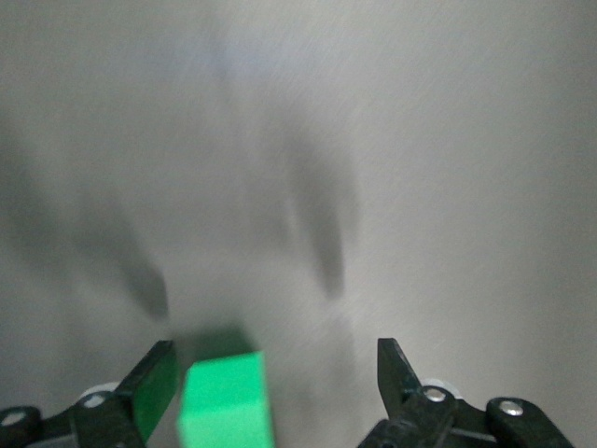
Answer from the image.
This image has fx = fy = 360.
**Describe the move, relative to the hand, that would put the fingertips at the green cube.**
0.020 m to the left, 0.007 m down and 0.019 m back

